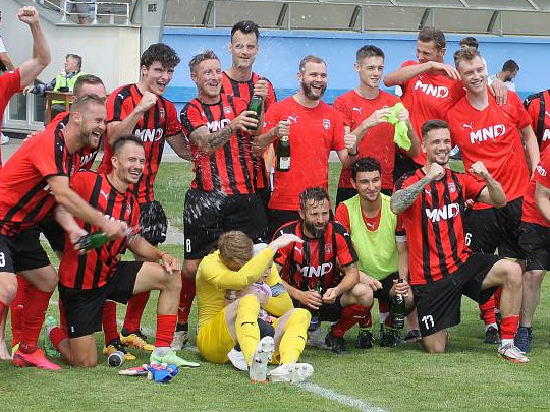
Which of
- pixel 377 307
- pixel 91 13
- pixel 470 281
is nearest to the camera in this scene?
pixel 470 281

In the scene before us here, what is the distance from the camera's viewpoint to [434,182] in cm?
835

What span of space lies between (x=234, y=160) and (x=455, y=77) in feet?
5.66

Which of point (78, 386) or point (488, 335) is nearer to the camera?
point (78, 386)

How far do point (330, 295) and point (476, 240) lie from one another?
5.01 feet

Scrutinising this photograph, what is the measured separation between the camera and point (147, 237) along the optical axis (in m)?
8.59

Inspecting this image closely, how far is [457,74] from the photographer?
8.82 metres

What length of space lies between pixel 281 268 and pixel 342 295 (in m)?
0.47

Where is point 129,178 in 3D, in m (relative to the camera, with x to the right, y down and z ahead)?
(-0.91, -0.17, 7.56)

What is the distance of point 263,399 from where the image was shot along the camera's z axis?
6876mm

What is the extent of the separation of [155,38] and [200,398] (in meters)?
14.4

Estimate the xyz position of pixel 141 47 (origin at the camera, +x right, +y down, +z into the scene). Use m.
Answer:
(-2.39, -2.84, 21.51)

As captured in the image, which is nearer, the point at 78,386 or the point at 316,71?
the point at 78,386

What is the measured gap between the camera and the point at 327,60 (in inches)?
860

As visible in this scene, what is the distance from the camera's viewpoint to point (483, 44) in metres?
23.2

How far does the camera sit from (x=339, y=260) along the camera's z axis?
8.28 meters

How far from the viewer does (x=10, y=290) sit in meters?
7.23

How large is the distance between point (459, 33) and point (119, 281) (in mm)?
16118

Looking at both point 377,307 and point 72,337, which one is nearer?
point 72,337

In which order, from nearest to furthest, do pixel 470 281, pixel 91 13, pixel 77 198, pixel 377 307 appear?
pixel 77 198 → pixel 470 281 → pixel 377 307 → pixel 91 13

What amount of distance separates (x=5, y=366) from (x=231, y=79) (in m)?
2.59

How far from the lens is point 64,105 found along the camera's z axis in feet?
66.2

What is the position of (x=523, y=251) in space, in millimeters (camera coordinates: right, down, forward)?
(1852, 343, 8935)
